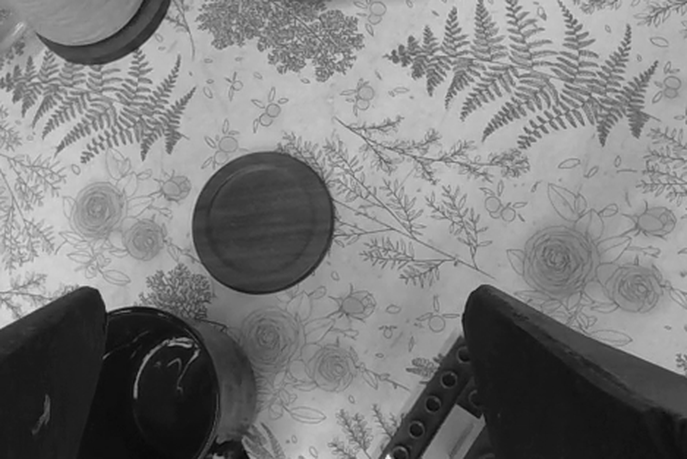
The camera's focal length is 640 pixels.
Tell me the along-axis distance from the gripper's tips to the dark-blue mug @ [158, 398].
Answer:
7.9cm
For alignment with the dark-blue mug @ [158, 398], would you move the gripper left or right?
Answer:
left
